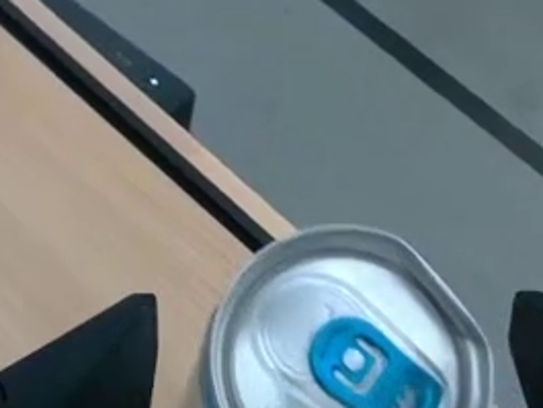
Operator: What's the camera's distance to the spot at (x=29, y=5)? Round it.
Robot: 14 in, roughly.
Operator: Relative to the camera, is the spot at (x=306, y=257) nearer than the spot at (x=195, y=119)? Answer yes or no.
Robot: yes
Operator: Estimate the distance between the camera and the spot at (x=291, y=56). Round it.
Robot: Somewhere near 60 in.
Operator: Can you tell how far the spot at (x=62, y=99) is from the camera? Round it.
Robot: It's roughly 11 in from the lens.
